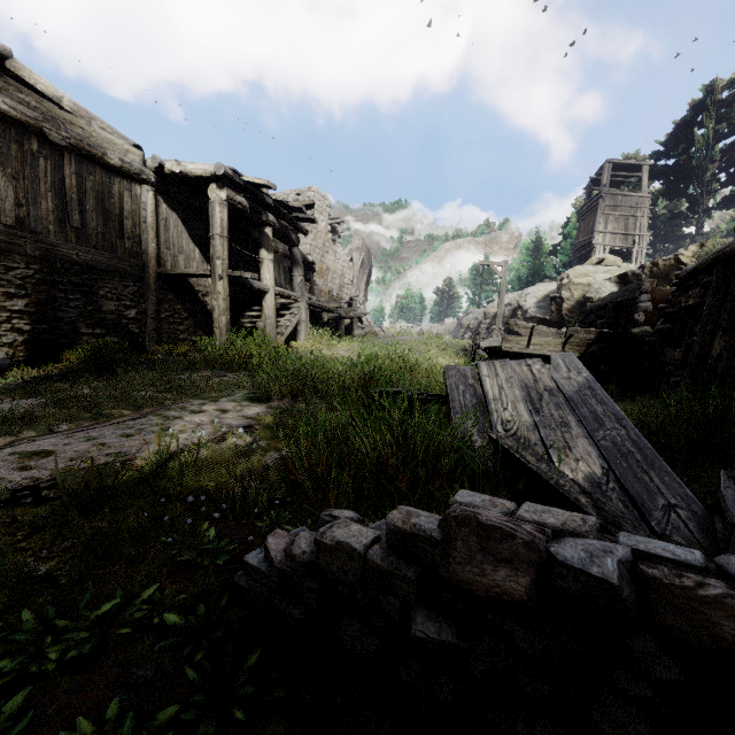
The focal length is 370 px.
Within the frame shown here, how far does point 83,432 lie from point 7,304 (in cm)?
540

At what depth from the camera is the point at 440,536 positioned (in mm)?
1153

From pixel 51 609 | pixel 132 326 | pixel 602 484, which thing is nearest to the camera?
pixel 51 609

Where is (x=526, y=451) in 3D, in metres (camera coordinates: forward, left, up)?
(2.30, -0.99, -0.53)

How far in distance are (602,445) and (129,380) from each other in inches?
227

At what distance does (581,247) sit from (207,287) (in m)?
27.6

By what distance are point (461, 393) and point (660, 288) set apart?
364 inches

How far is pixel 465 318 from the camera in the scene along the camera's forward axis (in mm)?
39781

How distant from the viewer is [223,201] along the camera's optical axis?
372 inches

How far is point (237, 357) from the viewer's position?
7652 mm

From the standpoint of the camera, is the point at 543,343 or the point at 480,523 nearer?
the point at 480,523

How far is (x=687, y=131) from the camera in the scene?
28.0 meters

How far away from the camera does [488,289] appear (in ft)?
190

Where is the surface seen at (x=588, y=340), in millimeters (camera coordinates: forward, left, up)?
(8820, -5306, 648)

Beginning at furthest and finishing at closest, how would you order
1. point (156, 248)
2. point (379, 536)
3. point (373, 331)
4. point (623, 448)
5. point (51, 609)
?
1. point (373, 331)
2. point (156, 248)
3. point (623, 448)
4. point (51, 609)
5. point (379, 536)

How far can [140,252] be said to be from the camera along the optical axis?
971 centimetres

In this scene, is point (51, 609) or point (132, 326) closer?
point (51, 609)

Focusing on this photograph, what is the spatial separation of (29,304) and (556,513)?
9502mm

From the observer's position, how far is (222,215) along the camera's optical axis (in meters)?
9.42

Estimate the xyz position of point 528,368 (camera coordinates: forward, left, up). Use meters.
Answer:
(4.12, -1.81, -0.01)

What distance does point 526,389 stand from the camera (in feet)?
12.4

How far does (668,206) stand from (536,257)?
1401cm
